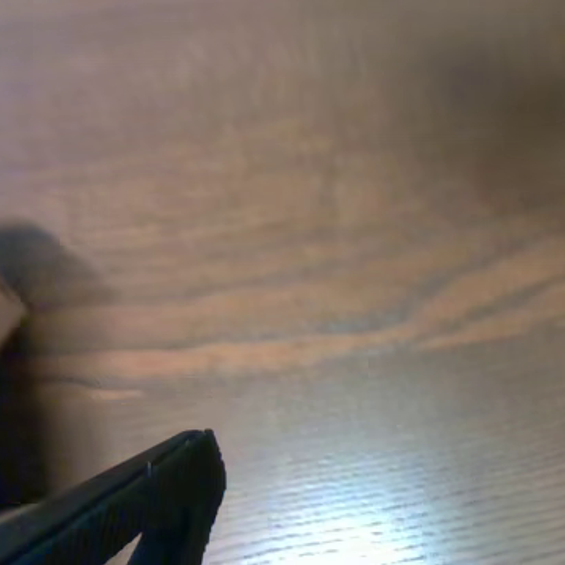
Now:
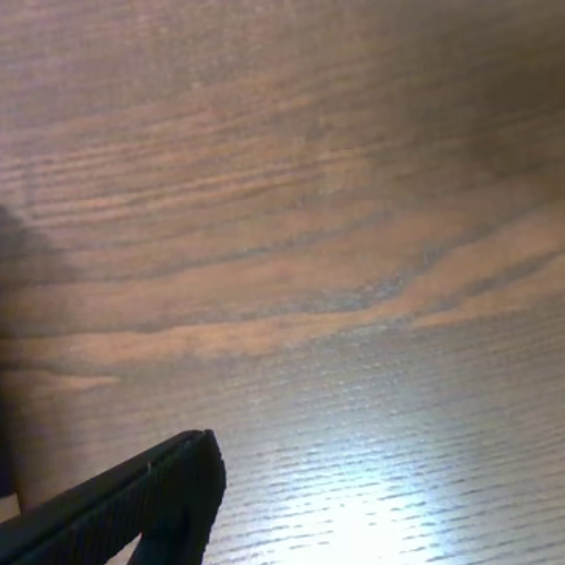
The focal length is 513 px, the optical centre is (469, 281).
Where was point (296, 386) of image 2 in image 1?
[310, 402]
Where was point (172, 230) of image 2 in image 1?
[200, 257]
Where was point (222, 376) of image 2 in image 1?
[242, 392]
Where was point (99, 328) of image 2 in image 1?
[131, 346]
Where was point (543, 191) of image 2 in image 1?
[538, 226]
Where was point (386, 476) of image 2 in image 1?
[391, 487]
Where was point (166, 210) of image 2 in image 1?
[195, 239]
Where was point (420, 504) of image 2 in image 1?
[422, 514]
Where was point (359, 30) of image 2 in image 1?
[375, 81]
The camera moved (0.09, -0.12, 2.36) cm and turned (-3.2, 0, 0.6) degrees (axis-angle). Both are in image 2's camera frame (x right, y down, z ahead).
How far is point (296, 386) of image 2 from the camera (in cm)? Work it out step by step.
In image 1: (310, 402)
Lens distortion: small
With the camera's turn undone = (310, 402) rotated by (3.2, 0, -0.6) degrees = (313, 374)
Parallax in x = 313 - 296 = 17 px
Pixels from centre = 313 - 469 = -156 px
Depth = (focal length * move right - pixels from centre * move ahead) / parallax = (513 * 0.09 - (-156) * 2.36) / 17 = (46.17 - (-368.16)) / 17 = 414.33 / 17 = 24.4 cm
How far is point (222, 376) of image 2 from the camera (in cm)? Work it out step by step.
In image 1: (242, 392)
Lens distortion: small
With the camera's turn undone = (242, 392) rotated by (3.2, 0, -0.6) degrees = (245, 365)
Parallax in x = 245 - 222 = 23 px
Pixels from centre = 245 - 469 = -224 px
Depth = (focal length * move right - pixels from centre * move ahead) / parallax = (513 * 0.09 - (-224) * 2.36) / 23 = (46.17 - (-528.64)) / 23 = 574.81 / 23 = 25.0 cm
